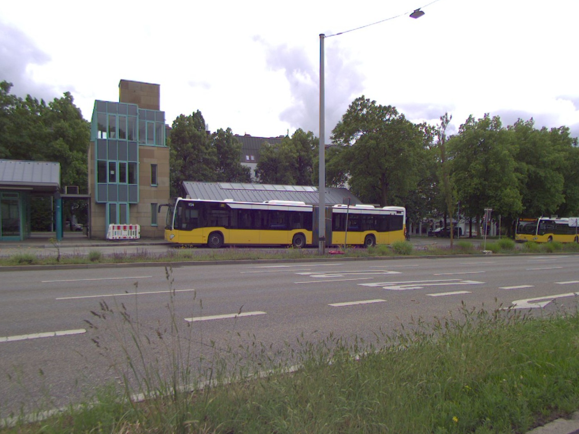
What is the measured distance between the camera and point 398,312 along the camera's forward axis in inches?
289

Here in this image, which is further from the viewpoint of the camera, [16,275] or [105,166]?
[105,166]

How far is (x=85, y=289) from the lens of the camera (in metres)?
9.40

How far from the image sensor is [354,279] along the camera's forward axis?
11.9 m

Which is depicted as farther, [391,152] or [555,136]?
[555,136]

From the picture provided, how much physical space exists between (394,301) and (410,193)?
5144 centimetres

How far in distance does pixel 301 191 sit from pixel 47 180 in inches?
814

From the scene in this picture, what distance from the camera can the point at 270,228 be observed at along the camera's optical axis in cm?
2711

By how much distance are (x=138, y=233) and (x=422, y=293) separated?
74.9 ft

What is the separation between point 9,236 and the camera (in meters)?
22.9

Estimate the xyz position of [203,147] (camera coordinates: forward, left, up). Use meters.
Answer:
(56.41, 11.94, 9.20)

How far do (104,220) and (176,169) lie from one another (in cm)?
2995

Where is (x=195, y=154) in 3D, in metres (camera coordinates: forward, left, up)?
(55.97, 12.93, 8.16)

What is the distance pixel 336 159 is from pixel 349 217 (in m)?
11.1

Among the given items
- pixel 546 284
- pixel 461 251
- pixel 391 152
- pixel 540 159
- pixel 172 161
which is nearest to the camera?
pixel 546 284

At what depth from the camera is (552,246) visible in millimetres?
32591

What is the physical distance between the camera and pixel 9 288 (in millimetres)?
9014

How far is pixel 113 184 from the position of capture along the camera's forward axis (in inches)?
1043

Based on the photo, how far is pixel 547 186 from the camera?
53.4 metres

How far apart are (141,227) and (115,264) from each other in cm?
1402

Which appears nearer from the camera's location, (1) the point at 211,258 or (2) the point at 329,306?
(2) the point at 329,306

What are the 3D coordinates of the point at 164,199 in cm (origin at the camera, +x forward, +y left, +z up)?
(2874, 890, 117)

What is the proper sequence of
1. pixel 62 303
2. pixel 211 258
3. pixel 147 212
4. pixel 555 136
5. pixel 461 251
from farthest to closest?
pixel 555 136 → pixel 147 212 → pixel 461 251 → pixel 211 258 → pixel 62 303
